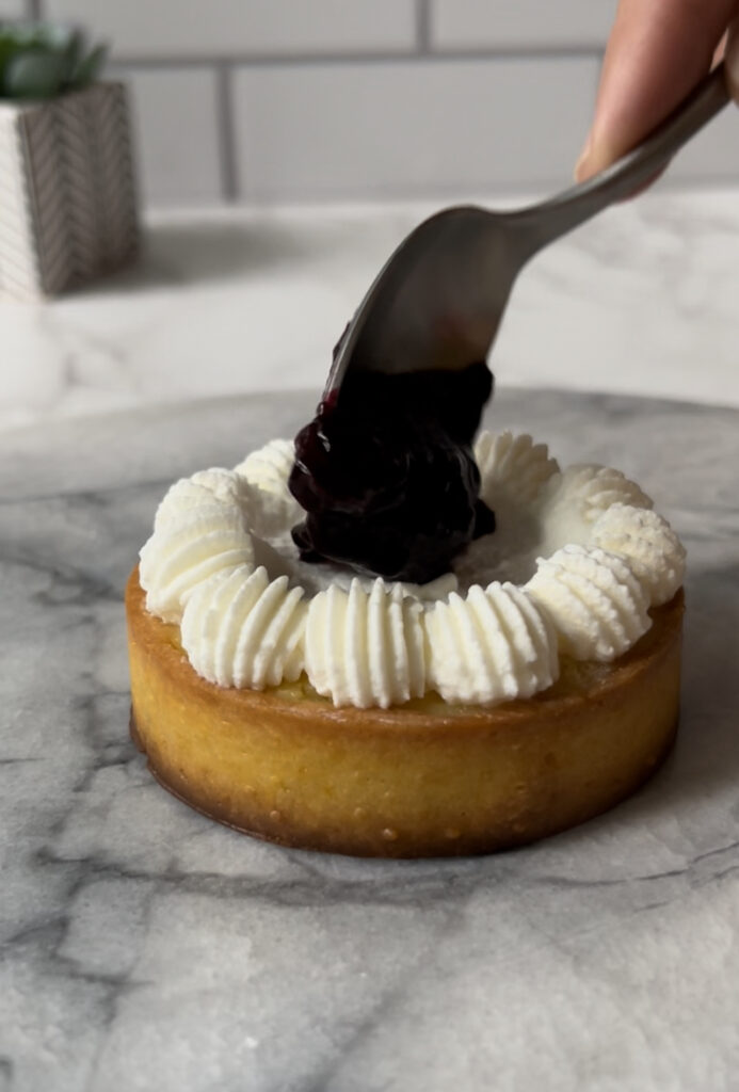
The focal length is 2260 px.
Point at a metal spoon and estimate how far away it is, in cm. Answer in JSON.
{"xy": [487, 260], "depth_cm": 38.0}
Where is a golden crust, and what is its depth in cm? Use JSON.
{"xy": [405, 748], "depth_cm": 33.2}
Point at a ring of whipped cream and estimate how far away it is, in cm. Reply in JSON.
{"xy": [394, 629], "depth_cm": 33.1}
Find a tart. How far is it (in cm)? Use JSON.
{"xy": [410, 664], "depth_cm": 33.2}
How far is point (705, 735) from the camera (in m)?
0.365
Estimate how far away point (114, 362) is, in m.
0.557
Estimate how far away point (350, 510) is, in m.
0.348
